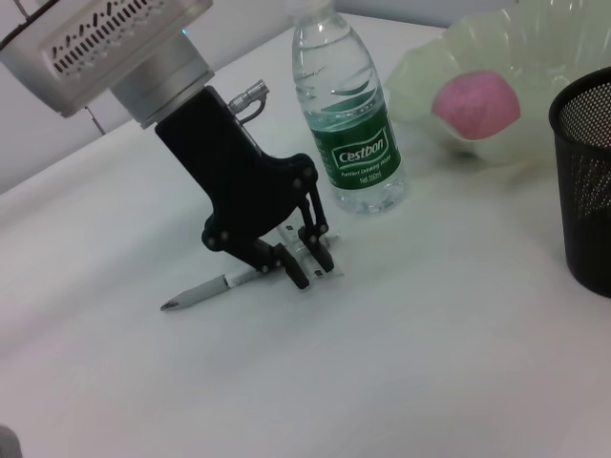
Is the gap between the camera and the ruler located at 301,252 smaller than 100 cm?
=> yes
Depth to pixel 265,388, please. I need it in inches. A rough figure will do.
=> 14 in
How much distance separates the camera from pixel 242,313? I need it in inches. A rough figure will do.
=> 17 in
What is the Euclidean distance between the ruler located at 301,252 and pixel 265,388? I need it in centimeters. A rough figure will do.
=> 12 cm
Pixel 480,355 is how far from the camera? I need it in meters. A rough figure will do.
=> 0.33 m
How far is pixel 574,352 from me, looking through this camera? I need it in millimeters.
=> 312 mm
